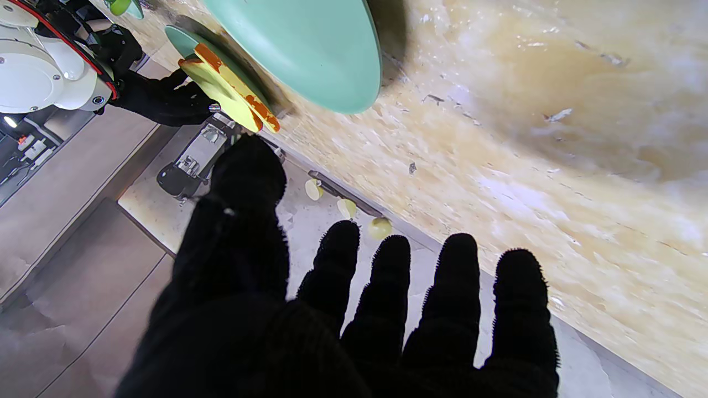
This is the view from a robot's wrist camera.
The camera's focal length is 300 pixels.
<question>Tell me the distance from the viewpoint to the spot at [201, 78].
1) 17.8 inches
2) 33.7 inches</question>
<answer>1</answer>
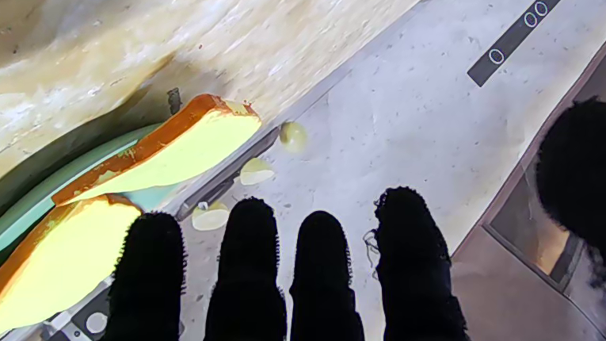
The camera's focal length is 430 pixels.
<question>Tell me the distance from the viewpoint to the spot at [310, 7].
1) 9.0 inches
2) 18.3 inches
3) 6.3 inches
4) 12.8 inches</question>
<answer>4</answer>
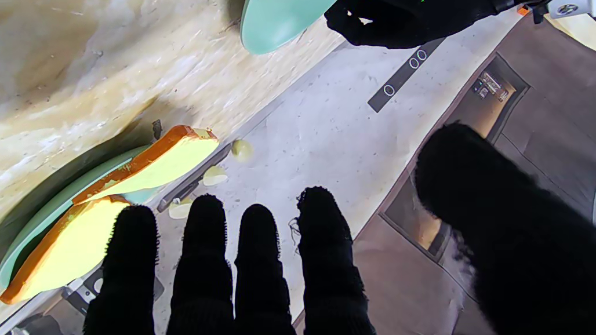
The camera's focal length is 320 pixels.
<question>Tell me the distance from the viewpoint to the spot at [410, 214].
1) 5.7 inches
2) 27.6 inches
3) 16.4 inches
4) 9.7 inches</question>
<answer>2</answer>
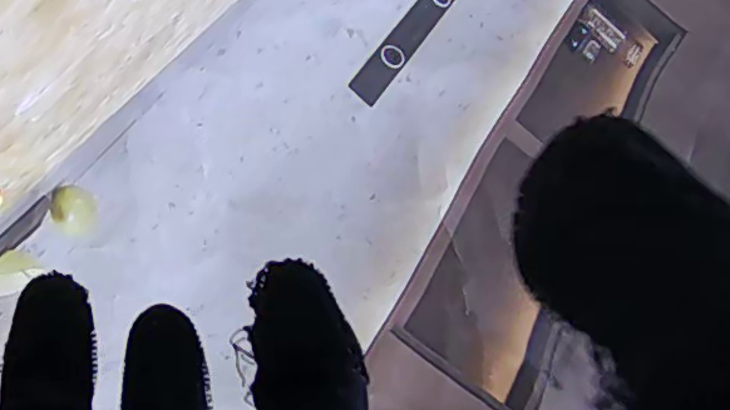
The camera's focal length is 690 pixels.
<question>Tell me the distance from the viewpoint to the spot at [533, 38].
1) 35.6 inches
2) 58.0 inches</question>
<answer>1</answer>
